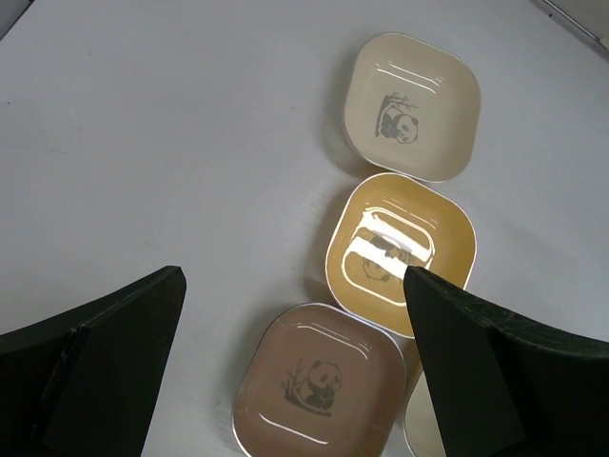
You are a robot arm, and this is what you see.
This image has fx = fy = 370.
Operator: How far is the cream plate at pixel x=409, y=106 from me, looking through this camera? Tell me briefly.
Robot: About 40.4 cm from the camera.
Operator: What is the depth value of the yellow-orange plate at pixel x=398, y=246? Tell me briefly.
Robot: Estimated at 38.6 cm.
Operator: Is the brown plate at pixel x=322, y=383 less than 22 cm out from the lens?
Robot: no
